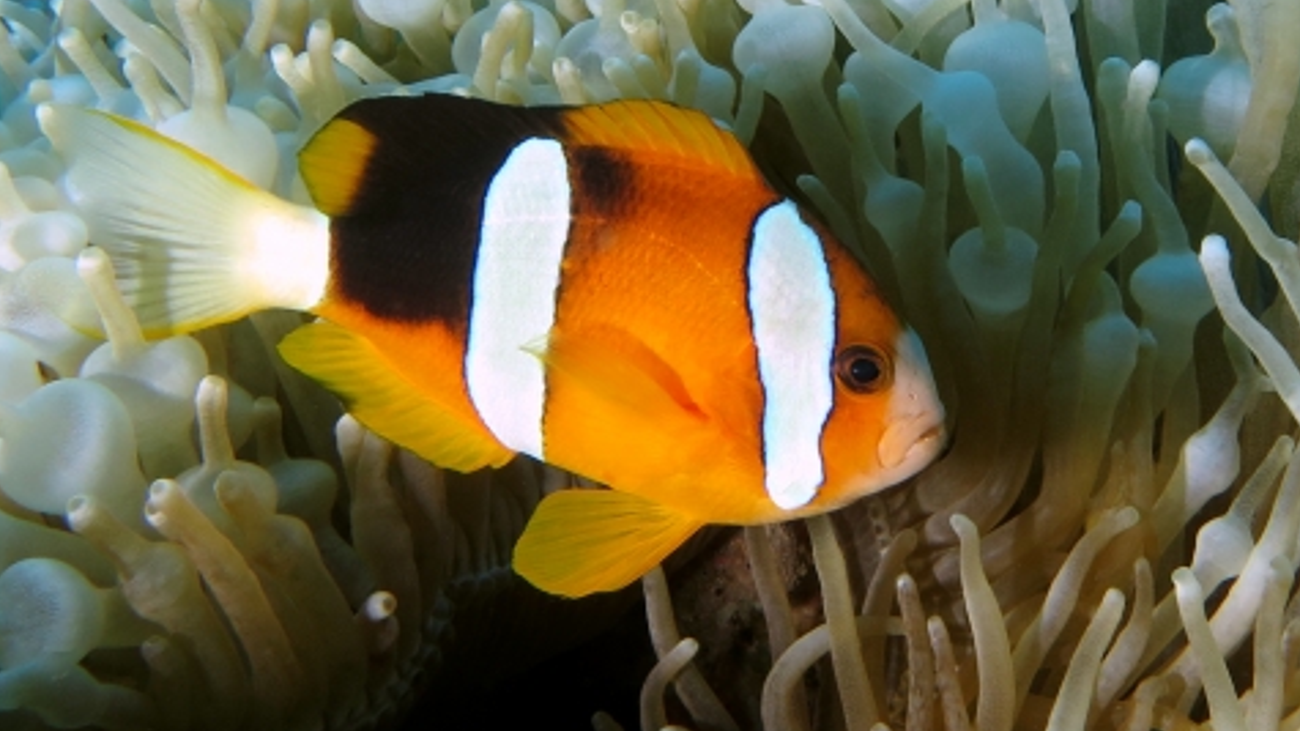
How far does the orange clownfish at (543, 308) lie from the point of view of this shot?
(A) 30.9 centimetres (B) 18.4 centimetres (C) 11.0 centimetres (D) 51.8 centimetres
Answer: B
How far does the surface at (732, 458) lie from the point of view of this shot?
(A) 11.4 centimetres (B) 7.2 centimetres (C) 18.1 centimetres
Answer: C
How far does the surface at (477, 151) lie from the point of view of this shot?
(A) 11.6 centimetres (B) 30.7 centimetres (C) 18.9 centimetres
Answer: C
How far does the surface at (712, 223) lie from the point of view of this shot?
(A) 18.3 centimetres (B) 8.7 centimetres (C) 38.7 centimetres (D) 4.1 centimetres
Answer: A
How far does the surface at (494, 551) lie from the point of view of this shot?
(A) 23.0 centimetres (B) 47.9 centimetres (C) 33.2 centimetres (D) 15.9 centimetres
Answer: A
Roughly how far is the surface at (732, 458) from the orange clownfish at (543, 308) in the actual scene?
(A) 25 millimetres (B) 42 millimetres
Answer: A
